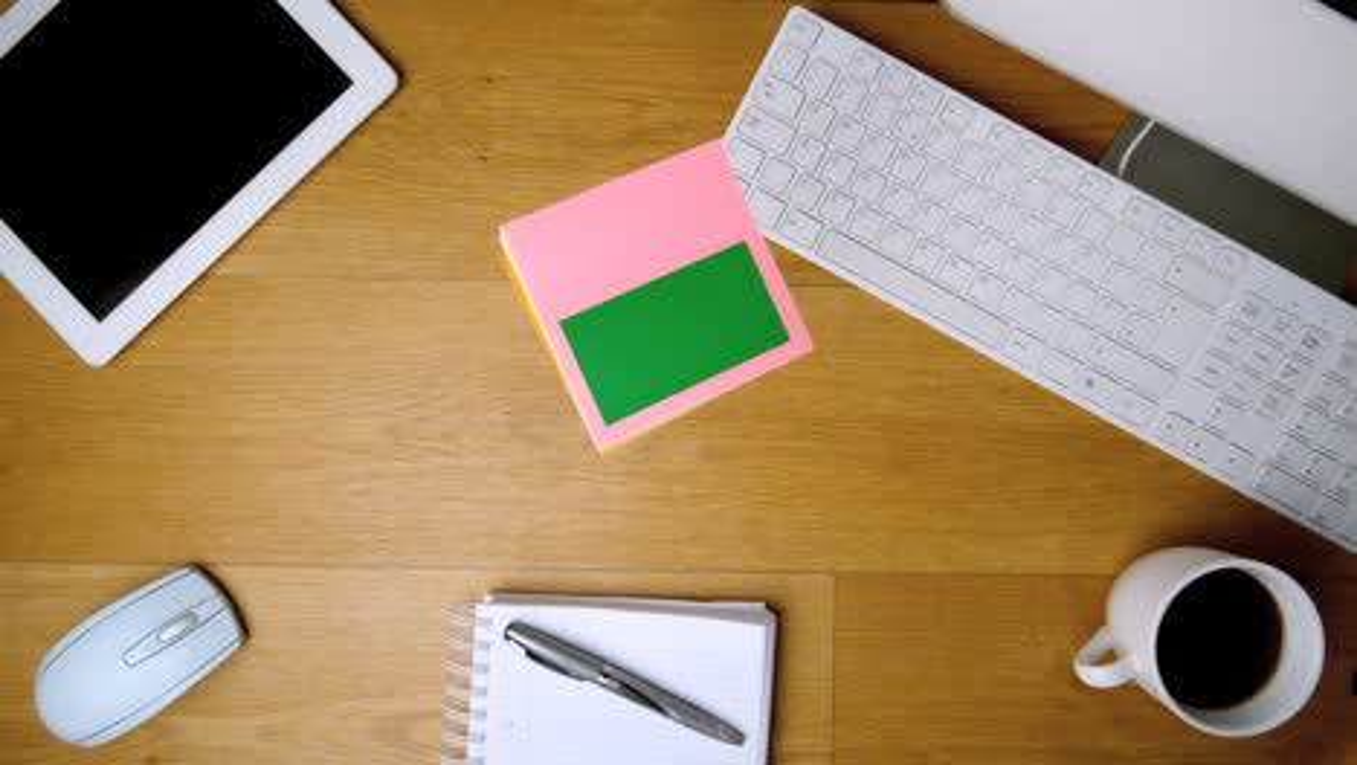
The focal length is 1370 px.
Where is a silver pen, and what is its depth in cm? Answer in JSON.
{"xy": [616, 682], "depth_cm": 65.9}
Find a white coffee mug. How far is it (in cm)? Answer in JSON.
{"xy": [1146, 621], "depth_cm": 62.9}
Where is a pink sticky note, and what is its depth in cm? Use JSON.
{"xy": [636, 268], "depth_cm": 67.5}
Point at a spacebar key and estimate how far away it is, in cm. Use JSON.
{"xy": [914, 291], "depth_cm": 67.3}
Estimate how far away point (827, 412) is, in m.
0.685
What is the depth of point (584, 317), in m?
0.671
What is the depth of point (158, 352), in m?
0.679
